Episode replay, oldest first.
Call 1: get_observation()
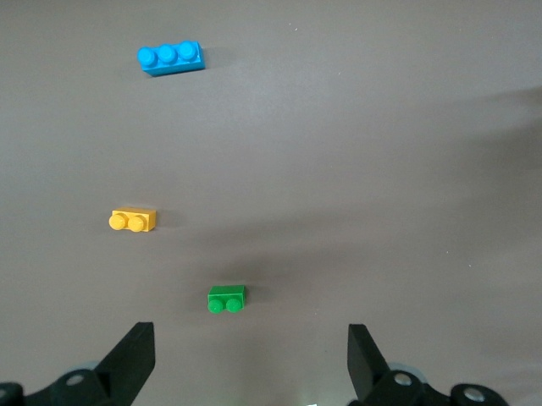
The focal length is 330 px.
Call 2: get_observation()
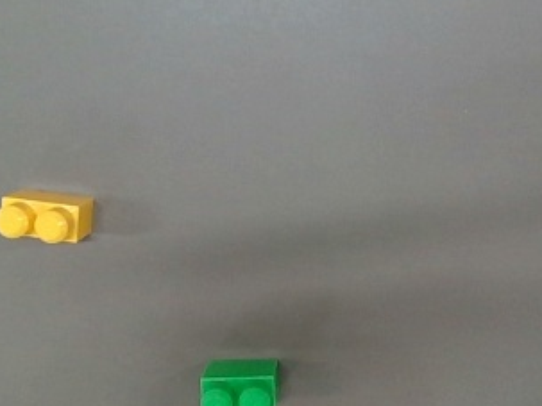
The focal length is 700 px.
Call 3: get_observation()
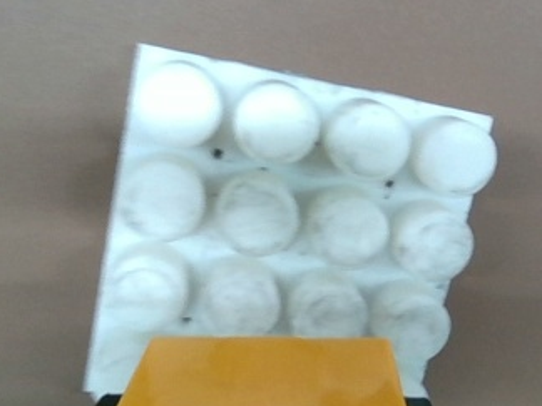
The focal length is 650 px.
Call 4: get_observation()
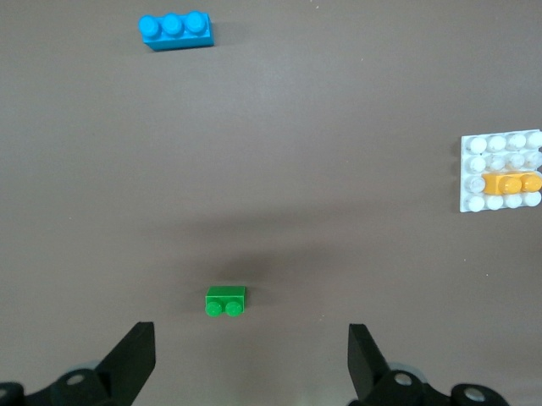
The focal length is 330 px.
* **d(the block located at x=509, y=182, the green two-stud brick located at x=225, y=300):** 492 mm
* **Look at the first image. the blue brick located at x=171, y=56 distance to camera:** 505 mm
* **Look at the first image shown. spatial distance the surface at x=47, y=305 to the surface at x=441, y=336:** 771 mm
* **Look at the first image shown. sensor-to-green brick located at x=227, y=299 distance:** 587 mm
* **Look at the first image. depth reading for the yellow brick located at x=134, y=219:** 547 mm
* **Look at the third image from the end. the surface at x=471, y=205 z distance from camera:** 584 mm
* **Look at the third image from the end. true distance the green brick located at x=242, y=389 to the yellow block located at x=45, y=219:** 213 mm
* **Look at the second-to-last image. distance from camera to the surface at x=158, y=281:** 194 mm
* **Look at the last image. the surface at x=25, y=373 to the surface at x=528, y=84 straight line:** 990 mm
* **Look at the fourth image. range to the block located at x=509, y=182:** 514 mm
